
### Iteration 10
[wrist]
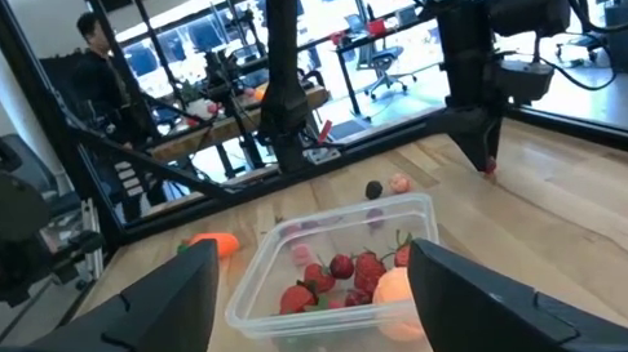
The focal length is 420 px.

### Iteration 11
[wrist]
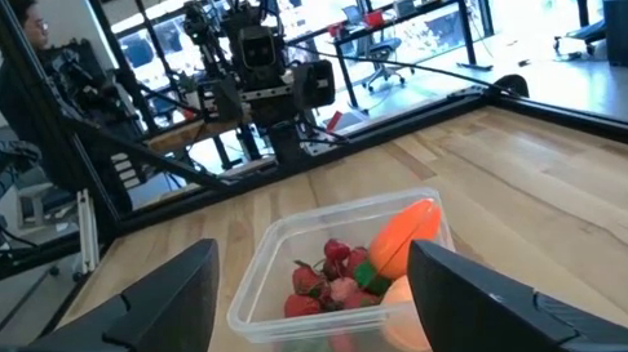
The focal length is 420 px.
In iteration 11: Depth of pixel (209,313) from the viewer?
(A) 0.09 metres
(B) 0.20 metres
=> (A)
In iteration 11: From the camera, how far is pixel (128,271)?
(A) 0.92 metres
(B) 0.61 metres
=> (B)
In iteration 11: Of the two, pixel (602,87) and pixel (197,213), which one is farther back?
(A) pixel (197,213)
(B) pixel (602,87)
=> (B)
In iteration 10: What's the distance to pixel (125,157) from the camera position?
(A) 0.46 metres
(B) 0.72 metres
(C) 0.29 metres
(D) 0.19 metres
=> (B)
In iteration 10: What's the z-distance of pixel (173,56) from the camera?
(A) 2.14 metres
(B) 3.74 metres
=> (B)
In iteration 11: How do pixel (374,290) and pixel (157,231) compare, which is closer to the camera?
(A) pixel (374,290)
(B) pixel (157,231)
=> (A)
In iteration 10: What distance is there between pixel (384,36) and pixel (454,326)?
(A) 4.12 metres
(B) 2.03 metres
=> (A)
